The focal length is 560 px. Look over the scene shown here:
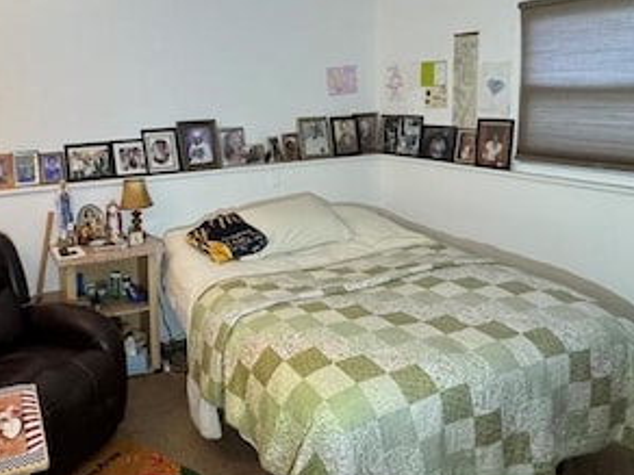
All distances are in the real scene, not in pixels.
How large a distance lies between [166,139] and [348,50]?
1.55 meters

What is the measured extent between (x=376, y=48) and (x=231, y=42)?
1.20 metres

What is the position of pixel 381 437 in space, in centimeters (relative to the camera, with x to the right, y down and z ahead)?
(18, 62, 199)

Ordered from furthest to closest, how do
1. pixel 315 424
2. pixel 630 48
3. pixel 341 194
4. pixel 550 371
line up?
pixel 341 194, pixel 630 48, pixel 550 371, pixel 315 424

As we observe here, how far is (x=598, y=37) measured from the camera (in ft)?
9.70

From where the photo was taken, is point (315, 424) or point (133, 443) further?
point (133, 443)

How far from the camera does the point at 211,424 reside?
2.68 m

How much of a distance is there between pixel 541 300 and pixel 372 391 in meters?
1.01

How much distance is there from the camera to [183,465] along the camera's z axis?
2614 millimetres

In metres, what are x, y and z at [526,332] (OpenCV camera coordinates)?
(0.76, 0.33, 2.39)

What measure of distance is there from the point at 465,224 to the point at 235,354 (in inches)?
76.9

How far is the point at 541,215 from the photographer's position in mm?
3357

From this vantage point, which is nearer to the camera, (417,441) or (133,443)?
(417,441)

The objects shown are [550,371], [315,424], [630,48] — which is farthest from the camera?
[630,48]

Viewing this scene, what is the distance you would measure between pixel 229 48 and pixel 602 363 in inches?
104

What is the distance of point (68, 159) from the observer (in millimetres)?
3191

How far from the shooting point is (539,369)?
2.32 m

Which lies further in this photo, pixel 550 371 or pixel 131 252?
pixel 131 252

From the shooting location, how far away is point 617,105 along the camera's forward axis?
9.71 ft

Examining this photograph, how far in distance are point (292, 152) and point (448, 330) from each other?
2007 mm

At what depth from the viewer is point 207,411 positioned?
2676mm

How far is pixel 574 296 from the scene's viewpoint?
271cm

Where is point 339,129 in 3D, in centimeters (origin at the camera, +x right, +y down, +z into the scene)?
(14, -83, 417)
